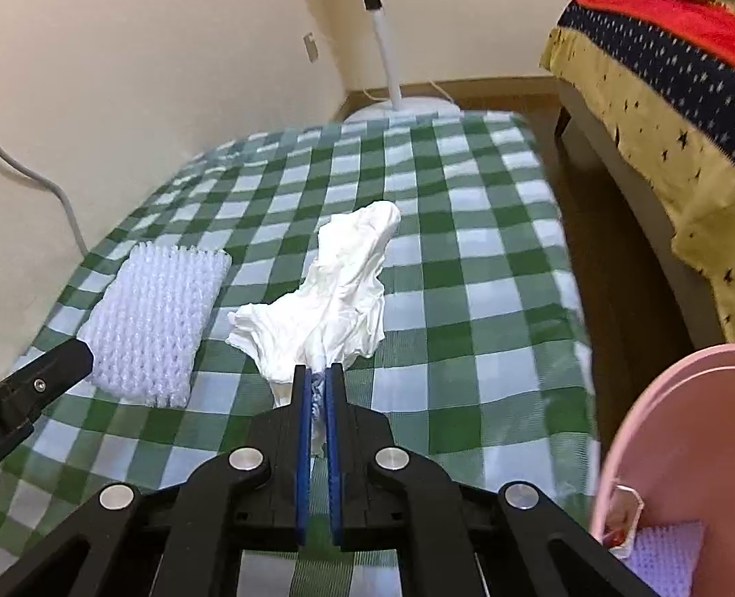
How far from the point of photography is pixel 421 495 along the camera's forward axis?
6.9 centimetres

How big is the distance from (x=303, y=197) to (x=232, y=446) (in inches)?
10.76

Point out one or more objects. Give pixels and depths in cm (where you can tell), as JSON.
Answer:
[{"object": "foam net sleeve", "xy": [155, 331]}, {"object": "crumpled white tissue", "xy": [331, 294], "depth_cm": 14.6}, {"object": "starred blanket", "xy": [725, 118]}]

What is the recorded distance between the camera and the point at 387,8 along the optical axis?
1.17 m

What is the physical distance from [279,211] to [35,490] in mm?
338

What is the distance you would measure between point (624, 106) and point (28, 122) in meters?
0.83

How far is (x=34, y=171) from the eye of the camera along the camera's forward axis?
315mm

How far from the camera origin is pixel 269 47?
842 mm

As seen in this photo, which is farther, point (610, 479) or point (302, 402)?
point (610, 479)

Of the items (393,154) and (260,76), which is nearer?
(393,154)

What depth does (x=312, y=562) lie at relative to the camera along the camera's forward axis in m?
0.17

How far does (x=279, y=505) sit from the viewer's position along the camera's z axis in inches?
2.72

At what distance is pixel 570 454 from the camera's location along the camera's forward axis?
6.80 inches

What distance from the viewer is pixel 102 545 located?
0.05 metres

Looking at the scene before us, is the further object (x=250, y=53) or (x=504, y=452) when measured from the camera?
(x=250, y=53)

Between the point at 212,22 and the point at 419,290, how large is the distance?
68.6 centimetres

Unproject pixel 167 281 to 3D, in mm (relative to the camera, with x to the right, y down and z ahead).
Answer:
(-102, -8, 196)

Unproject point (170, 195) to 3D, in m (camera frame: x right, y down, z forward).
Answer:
(-0.253, -0.133, 0.487)
